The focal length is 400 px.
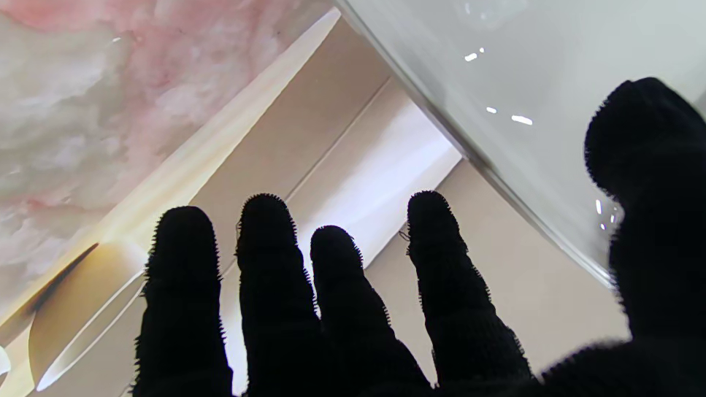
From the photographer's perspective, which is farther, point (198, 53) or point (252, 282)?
point (198, 53)

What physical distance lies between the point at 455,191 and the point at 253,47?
0.183 meters

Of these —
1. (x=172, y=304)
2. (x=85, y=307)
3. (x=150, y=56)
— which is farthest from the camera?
(x=85, y=307)

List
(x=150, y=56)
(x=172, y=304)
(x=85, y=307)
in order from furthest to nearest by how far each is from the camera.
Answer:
(x=85, y=307), (x=150, y=56), (x=172, y=304)

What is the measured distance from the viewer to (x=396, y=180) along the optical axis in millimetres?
285

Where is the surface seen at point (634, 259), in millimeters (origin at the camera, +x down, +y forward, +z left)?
(10, 60, -44)

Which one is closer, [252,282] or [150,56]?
[252,282]

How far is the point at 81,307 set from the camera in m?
0.333

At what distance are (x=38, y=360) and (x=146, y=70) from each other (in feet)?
0.830

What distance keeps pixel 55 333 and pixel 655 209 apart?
1.344 ft

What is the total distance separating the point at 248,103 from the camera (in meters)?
0.327

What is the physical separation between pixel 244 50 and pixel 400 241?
0.588 feet

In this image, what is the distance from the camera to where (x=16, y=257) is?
308 mm

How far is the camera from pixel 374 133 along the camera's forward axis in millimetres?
294

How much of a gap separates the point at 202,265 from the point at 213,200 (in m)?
0.222

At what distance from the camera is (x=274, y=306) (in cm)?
10.0

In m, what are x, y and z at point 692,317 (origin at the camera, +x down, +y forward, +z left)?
(0.016, 0.051, -0.046)

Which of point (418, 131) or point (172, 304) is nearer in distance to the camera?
point (172, 304)

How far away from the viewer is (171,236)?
108 mm

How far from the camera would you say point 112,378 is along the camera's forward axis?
0.306 meters

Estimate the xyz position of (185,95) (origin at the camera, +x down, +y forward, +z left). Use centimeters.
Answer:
(-7.4, 29.0, 11.9)

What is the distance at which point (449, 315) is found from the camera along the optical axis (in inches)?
3.96

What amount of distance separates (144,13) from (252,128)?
120mm
